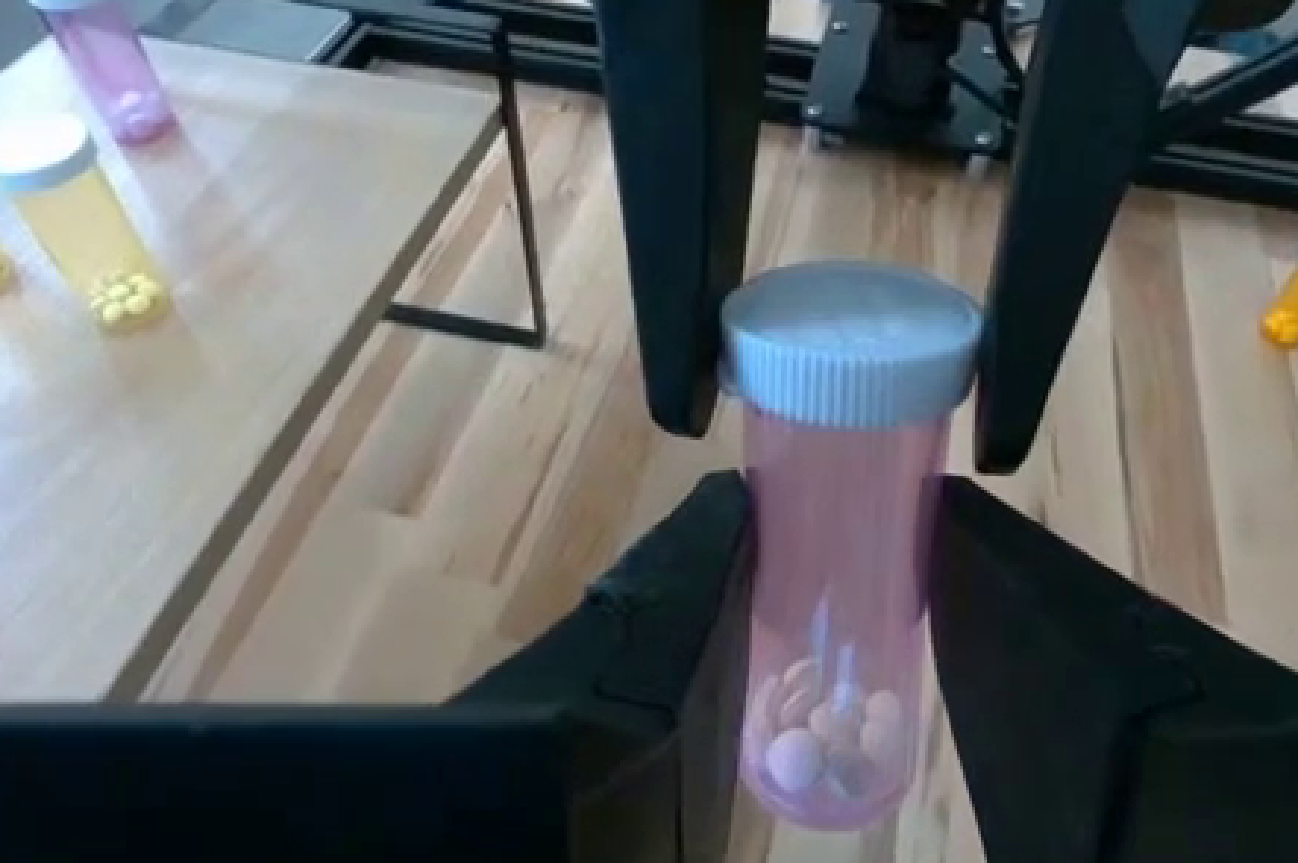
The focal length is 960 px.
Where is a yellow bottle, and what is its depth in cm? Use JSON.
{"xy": [33, 154], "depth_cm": 25.1}
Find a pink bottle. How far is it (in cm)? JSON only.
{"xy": [856, 333], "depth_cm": 9.5}
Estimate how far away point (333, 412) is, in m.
0.46
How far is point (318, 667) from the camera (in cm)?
37.4
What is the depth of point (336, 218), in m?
0.33
